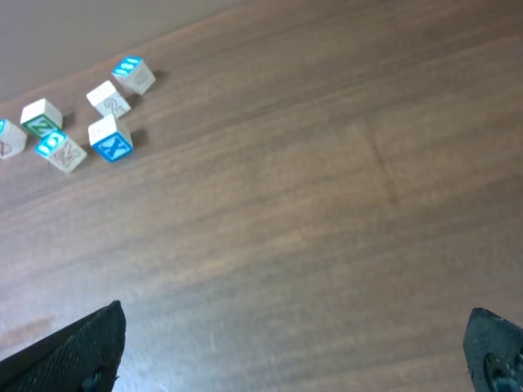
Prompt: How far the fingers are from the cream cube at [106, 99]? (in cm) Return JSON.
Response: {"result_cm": 39.1}

